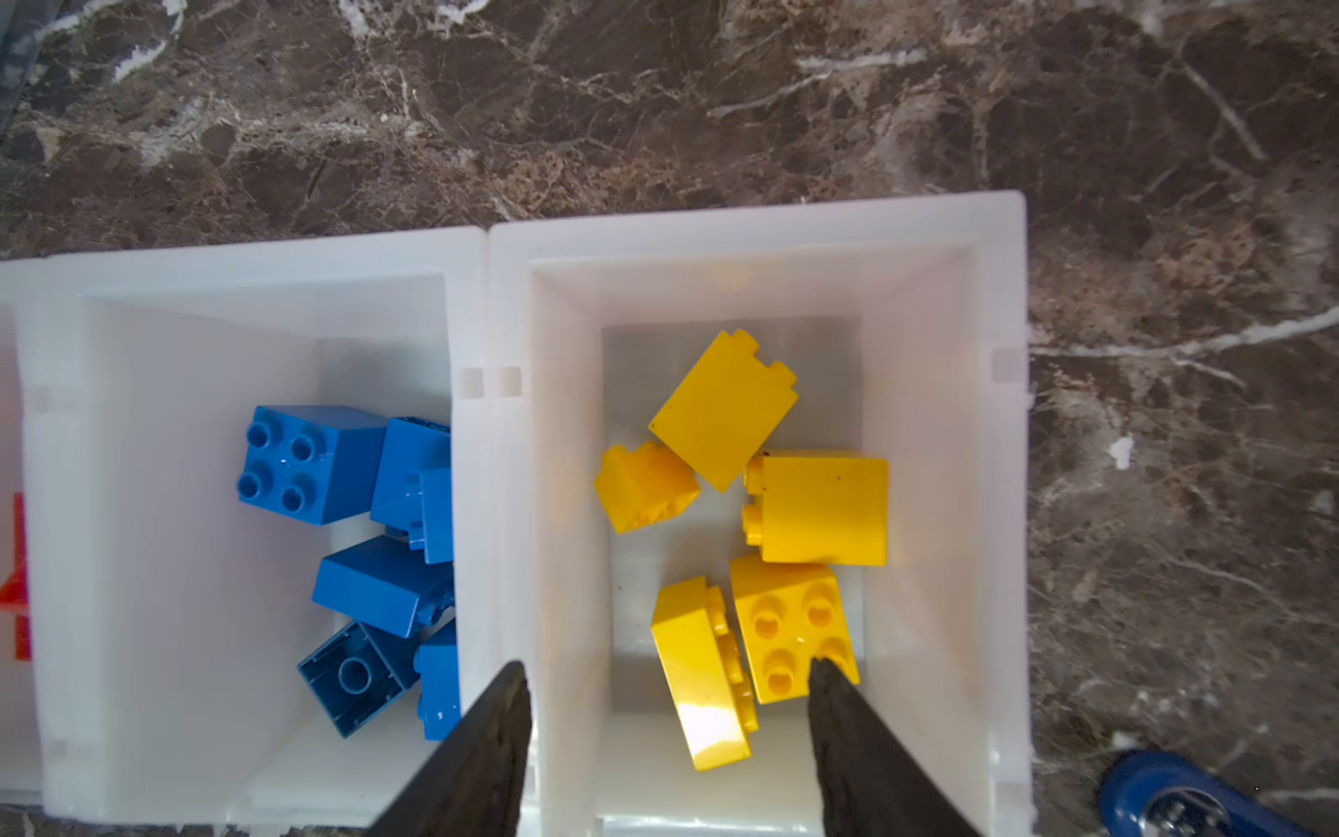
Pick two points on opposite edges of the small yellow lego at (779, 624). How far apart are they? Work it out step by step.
Actual size ≈ 3.1 cm
Edge pixels: (741, 634), (843, 609)
Apparent size = sqrt((843 - 741)^2 + (634 - 609)^2) = 105 px
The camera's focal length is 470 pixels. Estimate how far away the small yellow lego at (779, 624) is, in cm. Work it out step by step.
Depth = focal length * actual size / apparent size = 470 * 3.1 / 105 = 13.9 cm
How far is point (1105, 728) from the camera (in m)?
0.175
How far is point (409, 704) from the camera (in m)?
0.195
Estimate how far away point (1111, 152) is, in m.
0.170
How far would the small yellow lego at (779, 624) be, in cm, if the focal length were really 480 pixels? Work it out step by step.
Depth = focal length * actual size / apparent size = 480 * 3.1 / 105 = 14.2 cm
